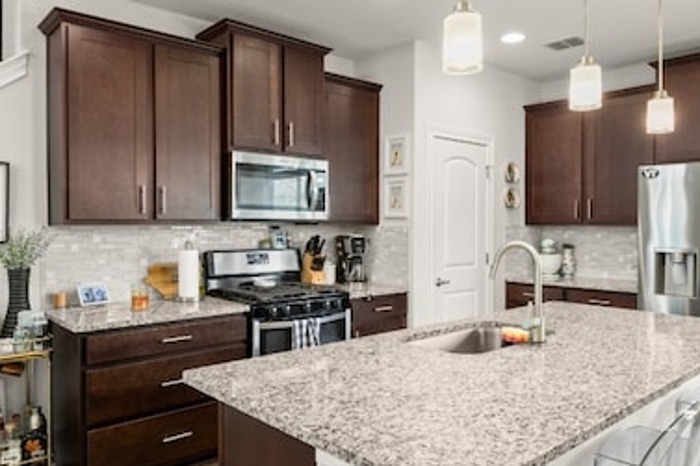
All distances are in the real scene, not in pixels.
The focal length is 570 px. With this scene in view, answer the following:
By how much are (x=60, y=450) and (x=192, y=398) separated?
2.28 feet

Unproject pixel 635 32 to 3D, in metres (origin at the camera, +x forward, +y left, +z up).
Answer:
(3.95, -2.01, 1.41)

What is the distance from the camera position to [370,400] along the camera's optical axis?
1.39 m

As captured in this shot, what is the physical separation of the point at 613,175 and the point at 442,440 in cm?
407

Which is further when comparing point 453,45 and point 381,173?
point 381,173

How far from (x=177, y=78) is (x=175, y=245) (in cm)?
105

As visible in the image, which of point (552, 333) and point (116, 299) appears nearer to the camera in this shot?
point (552, 333)

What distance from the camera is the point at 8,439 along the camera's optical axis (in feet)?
9.31

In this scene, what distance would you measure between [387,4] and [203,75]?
1201 mm

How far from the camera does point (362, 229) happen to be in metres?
4.58

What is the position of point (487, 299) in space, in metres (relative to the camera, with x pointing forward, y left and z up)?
(4.80, -1.16, -0.56)

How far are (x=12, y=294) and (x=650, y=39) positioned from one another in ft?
14.6

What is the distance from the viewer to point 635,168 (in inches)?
176

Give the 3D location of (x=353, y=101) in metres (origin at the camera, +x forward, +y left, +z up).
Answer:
(4.28, -0.03, 1.01)

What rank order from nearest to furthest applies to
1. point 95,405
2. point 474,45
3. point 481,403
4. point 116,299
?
point 481,403 → point 474,45 → point 95,405 → point 116,299

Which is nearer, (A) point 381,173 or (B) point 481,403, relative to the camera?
(B) point 481,403

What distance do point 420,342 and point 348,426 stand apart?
3.11 ft

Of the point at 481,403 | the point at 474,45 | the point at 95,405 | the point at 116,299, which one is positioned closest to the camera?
the point at 481,403

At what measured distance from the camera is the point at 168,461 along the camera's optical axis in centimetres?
297

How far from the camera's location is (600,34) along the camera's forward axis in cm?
398

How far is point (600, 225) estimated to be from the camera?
4.78m

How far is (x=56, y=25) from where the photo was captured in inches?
116

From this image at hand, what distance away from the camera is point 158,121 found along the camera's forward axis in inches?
127
